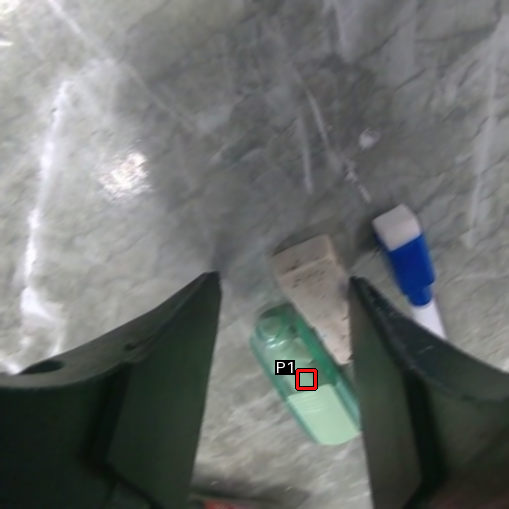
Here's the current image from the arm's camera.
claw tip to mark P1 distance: 5.0cm
